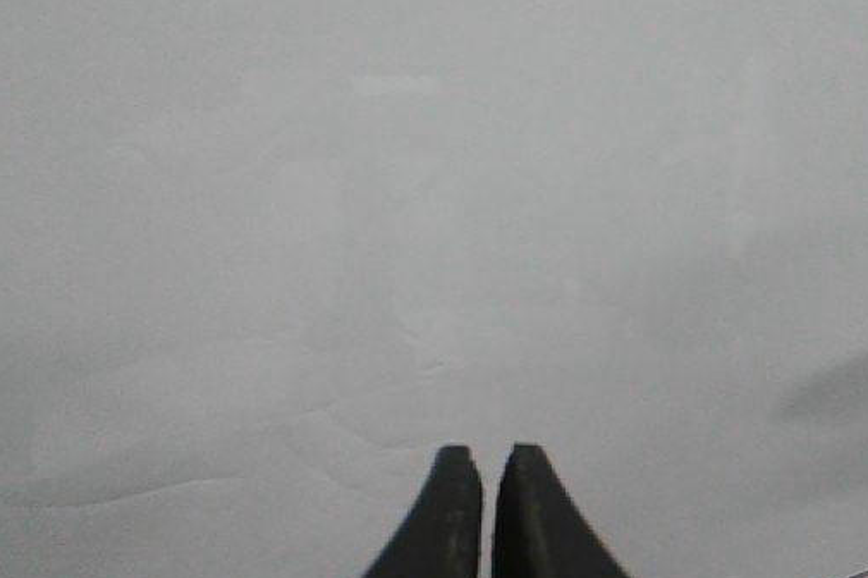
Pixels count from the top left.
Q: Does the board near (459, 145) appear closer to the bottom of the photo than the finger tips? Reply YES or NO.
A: NO
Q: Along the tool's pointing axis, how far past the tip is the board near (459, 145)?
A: 0.12 meters
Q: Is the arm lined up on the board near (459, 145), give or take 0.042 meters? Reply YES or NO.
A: YES
